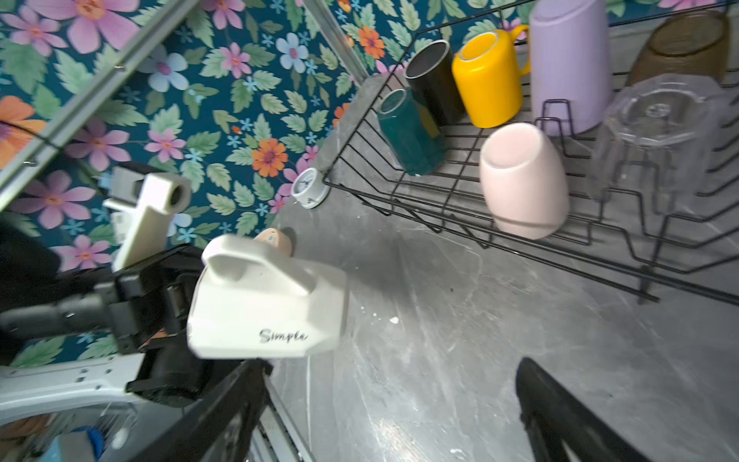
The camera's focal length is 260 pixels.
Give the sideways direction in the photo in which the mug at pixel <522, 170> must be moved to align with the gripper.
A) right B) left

B

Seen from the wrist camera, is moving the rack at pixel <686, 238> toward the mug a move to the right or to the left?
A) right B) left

B

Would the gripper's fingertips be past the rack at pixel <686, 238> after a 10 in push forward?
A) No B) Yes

B

